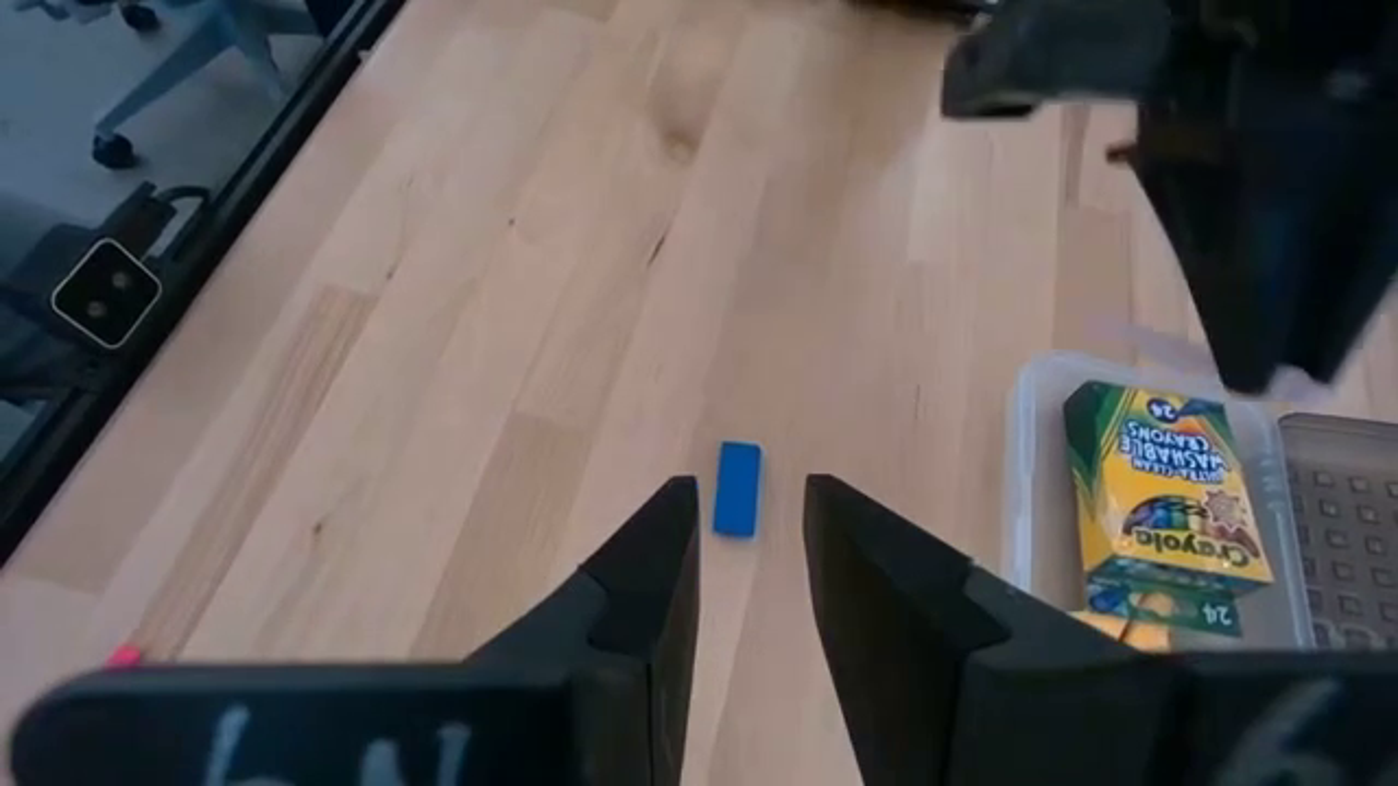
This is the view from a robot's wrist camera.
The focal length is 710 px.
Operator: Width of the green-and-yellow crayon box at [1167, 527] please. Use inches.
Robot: about 3.1 in
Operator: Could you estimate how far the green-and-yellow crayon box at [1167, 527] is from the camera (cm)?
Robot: about 32.5 cm
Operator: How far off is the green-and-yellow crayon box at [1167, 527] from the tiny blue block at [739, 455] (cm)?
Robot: about 20.4 cm
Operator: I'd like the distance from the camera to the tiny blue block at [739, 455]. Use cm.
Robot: about 36.5 cm
